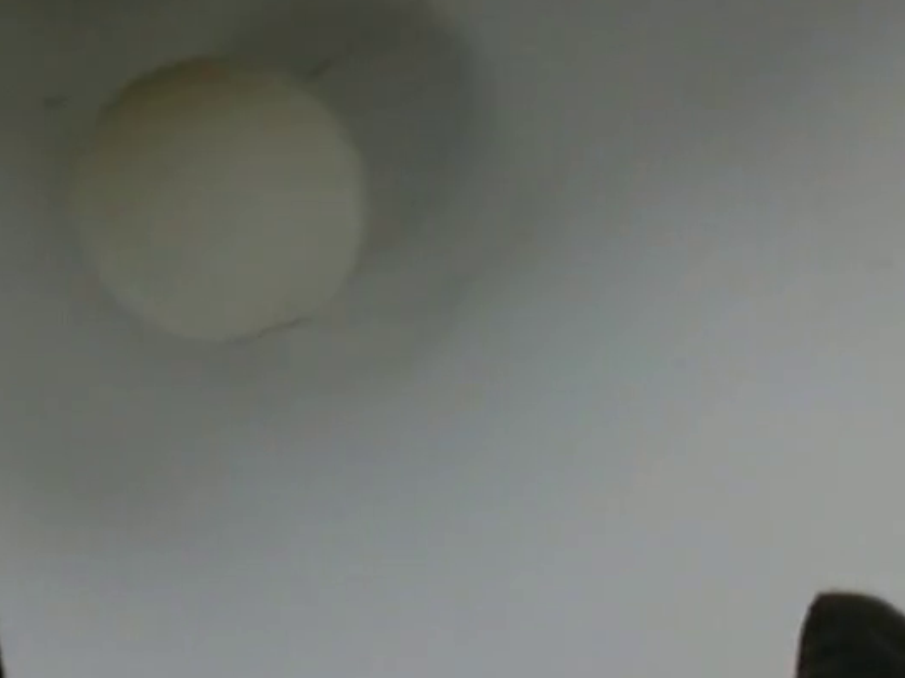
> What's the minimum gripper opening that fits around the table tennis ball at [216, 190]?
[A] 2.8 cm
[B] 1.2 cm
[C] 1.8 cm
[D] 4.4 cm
[D] 4.4 cm
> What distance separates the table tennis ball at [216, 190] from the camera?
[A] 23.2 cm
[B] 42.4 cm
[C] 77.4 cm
[A] 23.2 cm
